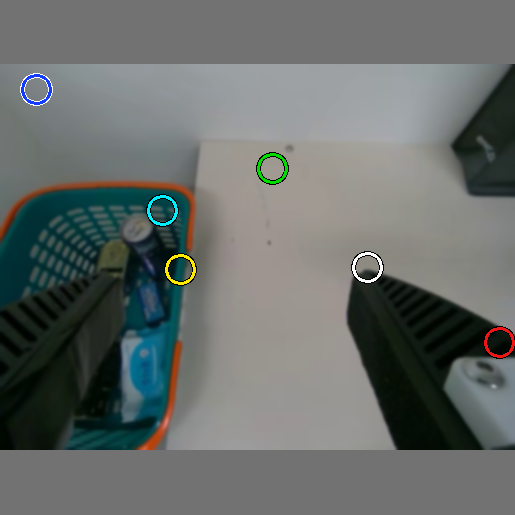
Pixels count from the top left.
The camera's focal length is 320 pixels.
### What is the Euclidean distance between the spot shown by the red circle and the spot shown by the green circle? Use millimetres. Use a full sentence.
The distance of the spot shown by the red circle from the spot shown by the green circle is about 525mm.

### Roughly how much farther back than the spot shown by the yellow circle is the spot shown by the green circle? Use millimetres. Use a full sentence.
In this image, the spot shown by the green circle is behind the spot shown by the yellow circle by roughly 154mm.

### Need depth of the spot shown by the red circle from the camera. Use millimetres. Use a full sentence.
The spot shown by the red circle appears at a camera distance of 73mm.

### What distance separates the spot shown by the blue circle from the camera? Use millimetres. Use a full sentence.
From the viewpoint of this photo, the spot shown by the blue circle is 496mm away.

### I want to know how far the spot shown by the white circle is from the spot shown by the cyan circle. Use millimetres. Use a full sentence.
distance from the spot shown by the white circle to the spot shown by the cyan circle is roughly 348mm

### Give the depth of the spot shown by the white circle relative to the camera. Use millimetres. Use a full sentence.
The photo places the spot shown by the white circle at a depth of 485mm.

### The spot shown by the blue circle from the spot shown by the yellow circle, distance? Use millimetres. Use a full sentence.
As the crow flies, the spot shown by the blue circle to the spot shown by the yellow circle is 386mm.

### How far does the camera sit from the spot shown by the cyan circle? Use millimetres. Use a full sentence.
The camera sees the spot shown by the cyan circle at a depth of 535mm.

